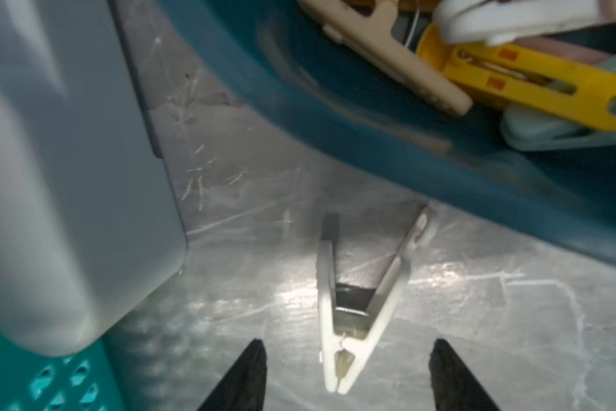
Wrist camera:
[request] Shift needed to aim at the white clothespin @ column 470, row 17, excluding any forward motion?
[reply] Right: 0.028 meters, up: 0.089 meters
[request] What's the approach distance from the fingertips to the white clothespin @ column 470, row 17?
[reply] 0.017 meters
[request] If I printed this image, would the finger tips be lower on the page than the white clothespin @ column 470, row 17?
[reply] Yes
